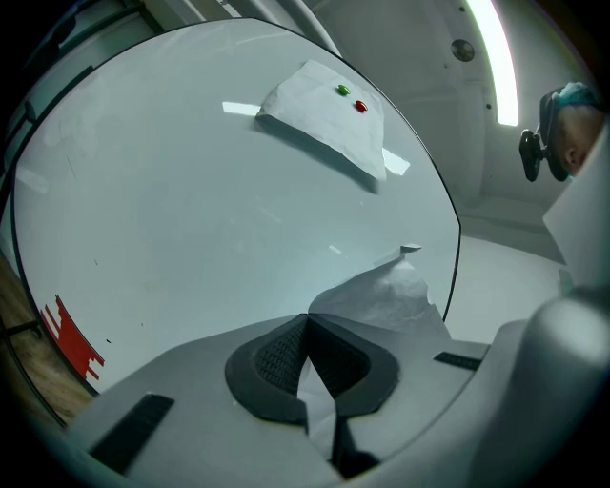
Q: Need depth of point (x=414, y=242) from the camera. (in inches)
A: 9.3in.
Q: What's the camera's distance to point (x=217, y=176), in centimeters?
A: 11.8cm.
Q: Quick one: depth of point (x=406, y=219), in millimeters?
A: 231mm.
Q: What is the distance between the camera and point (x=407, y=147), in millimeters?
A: 282mm.
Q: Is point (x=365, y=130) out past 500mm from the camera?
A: No.
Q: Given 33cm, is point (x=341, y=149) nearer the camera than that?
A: Yes.
